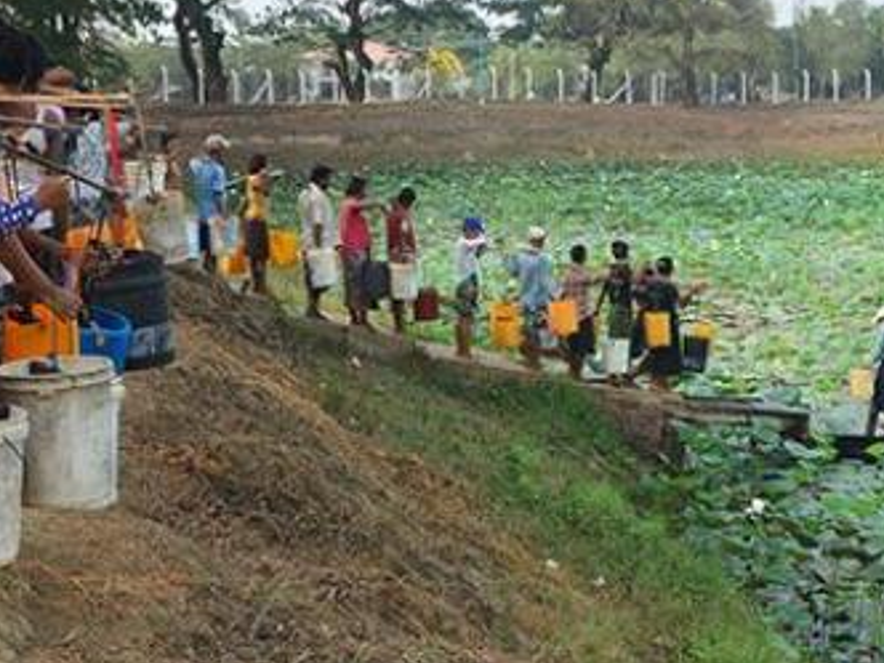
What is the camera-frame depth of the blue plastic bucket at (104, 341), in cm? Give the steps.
Opposite edges: (81, 323), (131, 350)
Actual span parallel to the image plane ≈ 18.7 cm
Span in the image = √((131 - 81)² + (350 - 323)²) = 57 px
Focal length ≈ 1600 px
Distance from the camera = focal length · actual span / span in the image = 1600 · 18.7 / 57 = 524.9 cm
